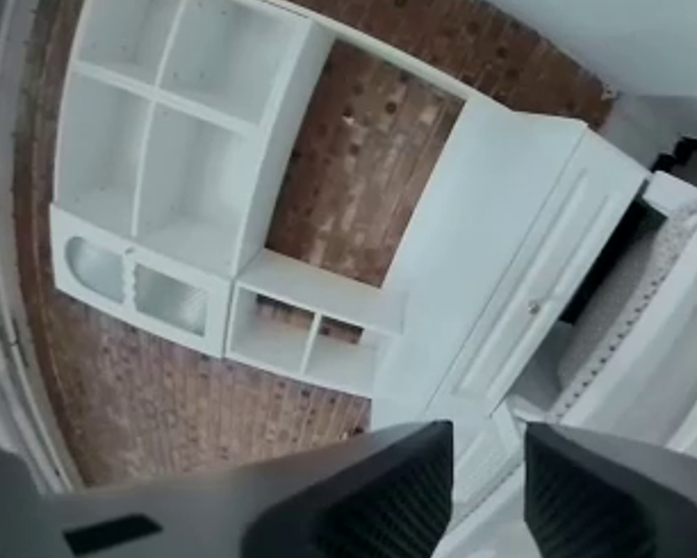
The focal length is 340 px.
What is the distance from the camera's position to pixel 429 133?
3.362 feet

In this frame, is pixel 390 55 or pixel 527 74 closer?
pixel 390 55

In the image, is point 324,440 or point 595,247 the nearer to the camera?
point 595,247

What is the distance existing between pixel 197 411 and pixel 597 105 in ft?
7.191

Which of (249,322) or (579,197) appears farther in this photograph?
(249,322)

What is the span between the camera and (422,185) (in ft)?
3.623

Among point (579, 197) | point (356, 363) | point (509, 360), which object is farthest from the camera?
point (356, 363)

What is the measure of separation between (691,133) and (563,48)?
52.8 centimetres

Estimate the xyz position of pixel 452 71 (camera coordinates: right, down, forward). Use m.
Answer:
(0.273, -0.638, 0.927)

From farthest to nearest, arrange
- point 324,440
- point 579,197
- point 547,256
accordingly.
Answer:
point 324,440 → point 547,256 → point 579,197

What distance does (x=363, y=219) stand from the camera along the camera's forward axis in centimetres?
119.5

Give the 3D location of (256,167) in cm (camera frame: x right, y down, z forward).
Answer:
(-23.1, -26.2, 86.1)

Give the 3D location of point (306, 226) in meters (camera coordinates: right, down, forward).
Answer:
(-0.147, -0.177, 1.237)

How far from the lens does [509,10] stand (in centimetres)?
77.6

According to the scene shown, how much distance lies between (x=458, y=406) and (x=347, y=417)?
1080mm

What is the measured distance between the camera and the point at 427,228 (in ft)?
3.388

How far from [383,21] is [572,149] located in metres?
0.794

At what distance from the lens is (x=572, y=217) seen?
455mm

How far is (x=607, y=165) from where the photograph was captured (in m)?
0.404

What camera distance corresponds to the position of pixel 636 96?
0.755 meters

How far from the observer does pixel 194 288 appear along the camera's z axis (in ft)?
3.452

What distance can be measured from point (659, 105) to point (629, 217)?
42.7cm

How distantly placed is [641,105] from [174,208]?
62.80 inches
